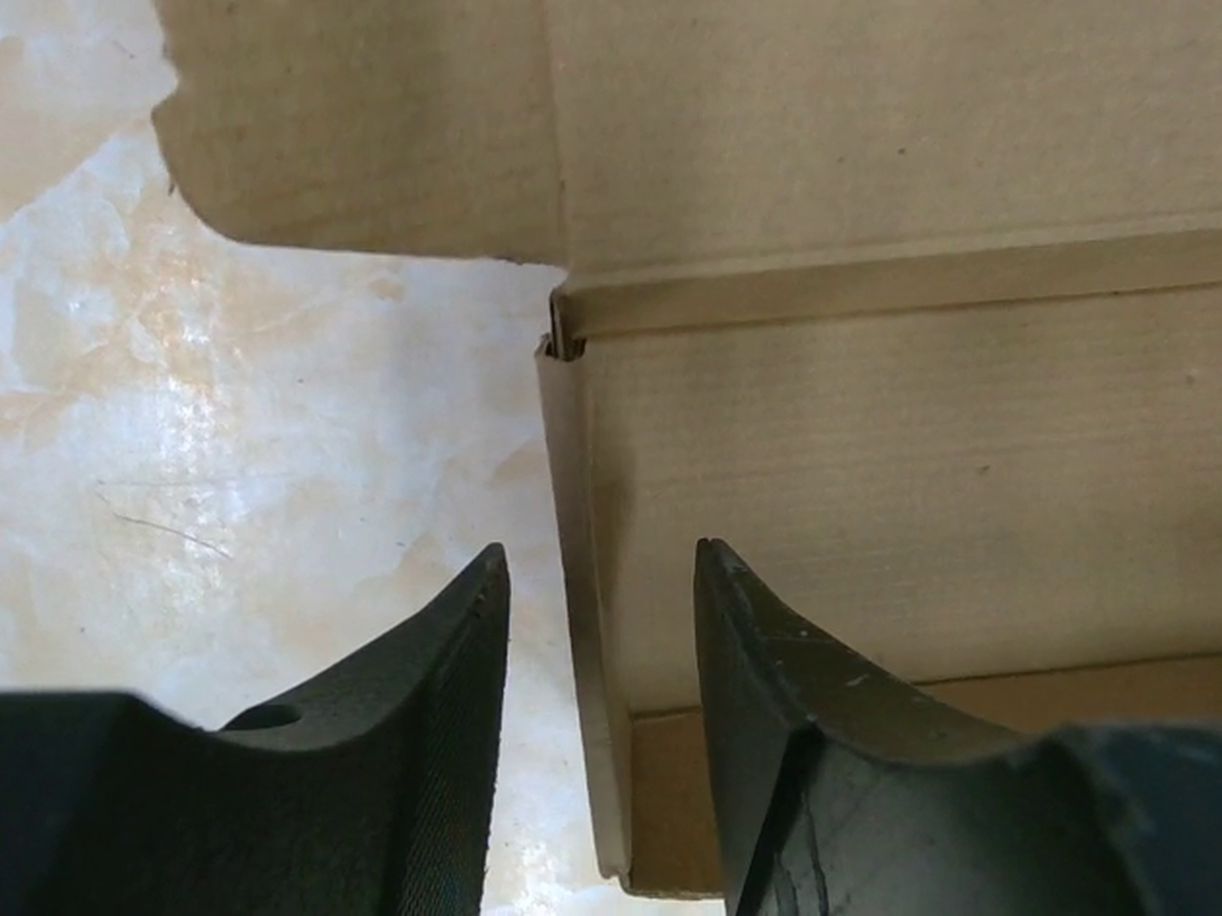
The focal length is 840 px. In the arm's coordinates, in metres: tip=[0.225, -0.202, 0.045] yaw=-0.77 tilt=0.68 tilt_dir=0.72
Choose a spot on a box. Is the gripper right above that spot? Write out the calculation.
Box: pixel (977, 233)
Where the gripper would land: (598, 517)
Offset right in the picture ~ 0.077 m
Offset up in the picture ~ 0.058 m
Picture right, in the arm's axes = (cos(yaw), sin(yaw)) = (cos(-0.77), sin(-0.77)) = (0.718, -0.696)
Picture up, in the arm's axes = (-sin(yaw), cos(yaw)) = (0.696, 0.718)
Move = offset right * picture right + offset up * picture up = 0.077 * (0.718, -0.696) + 0.058 * (0.696, 0.718) = (0.096, -0.012) m
New position = tip + move = (0.225, -0.202) + (0.096, -0.012) = (0.321, -0.214) m
Distance to move = sqrt(0.096**2 + (-0.012)**2) = 0.097 m
Lined up (within 0.02 m)? 0.097 >= 0.02, so no
